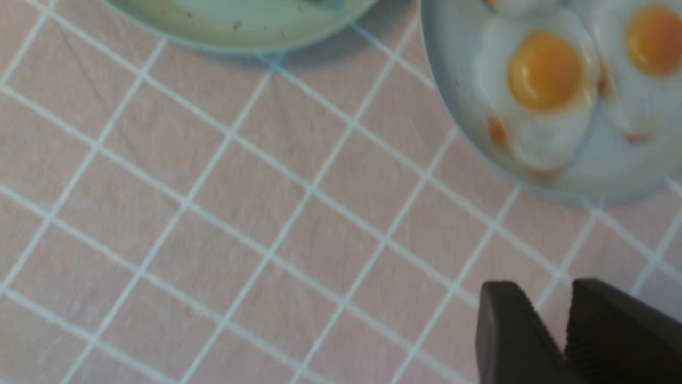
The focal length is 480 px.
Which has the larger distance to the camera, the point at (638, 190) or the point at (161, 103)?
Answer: the point at (638, 190)
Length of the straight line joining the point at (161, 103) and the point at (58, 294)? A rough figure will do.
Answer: 4 inches
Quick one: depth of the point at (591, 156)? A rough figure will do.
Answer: 11 inches
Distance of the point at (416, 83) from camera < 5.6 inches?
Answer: no
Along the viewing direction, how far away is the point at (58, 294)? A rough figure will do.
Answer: 9 inches
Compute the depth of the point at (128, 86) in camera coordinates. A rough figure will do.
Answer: 9 inches
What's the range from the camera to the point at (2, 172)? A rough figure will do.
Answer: 9 inches
